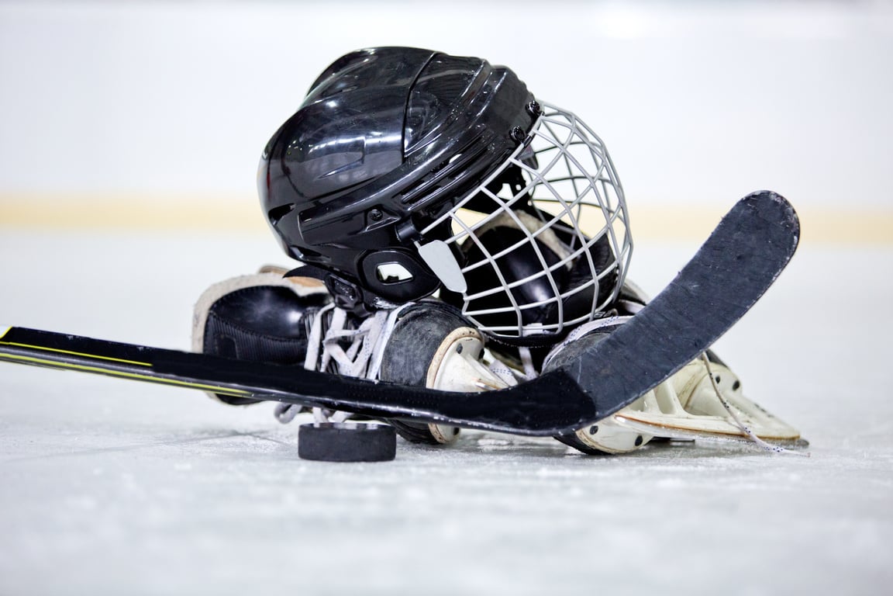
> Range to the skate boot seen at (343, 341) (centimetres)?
122.4
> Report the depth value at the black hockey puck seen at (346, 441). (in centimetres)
107.0
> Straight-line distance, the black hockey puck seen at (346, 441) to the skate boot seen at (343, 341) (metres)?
0.170
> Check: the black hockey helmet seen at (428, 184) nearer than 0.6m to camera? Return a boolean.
False
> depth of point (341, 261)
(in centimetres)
119.1
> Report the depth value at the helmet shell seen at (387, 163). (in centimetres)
113.9
